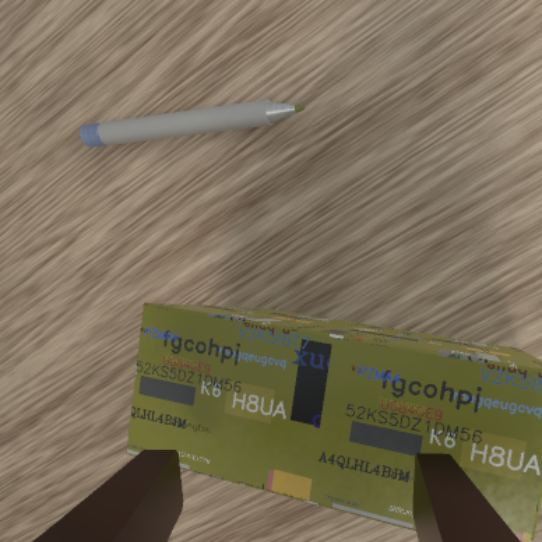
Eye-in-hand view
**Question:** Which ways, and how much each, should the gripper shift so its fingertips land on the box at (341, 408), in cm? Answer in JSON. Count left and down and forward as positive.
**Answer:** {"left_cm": -1.0, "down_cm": -0.8, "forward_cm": 1.9}

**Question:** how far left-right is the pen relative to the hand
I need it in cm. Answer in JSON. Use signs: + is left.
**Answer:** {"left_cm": 6.4}

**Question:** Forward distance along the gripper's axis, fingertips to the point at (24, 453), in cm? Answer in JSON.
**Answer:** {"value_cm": 14.2}

